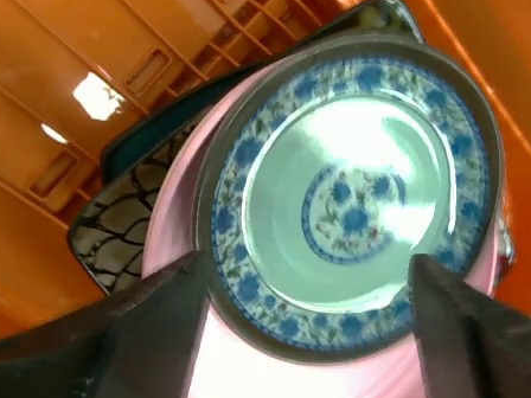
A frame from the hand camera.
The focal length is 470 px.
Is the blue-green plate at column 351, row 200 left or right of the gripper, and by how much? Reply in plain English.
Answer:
Roughly 1.7 centimeters to the right.
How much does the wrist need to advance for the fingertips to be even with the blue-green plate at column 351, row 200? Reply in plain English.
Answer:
Close to 5.2 centimeters.
